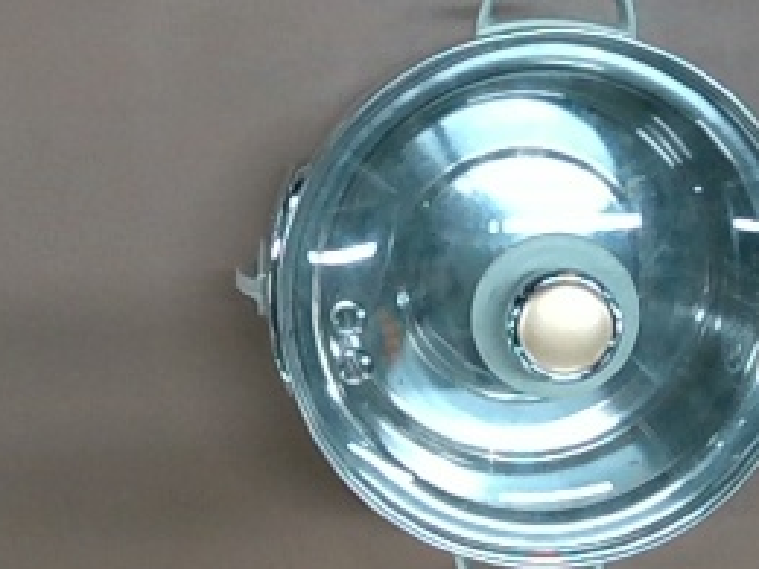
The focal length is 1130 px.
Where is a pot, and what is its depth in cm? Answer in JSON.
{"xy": [532, 284], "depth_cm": 45.4}
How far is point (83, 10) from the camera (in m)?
0.610
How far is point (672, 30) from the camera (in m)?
0.616
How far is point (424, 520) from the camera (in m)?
0.520
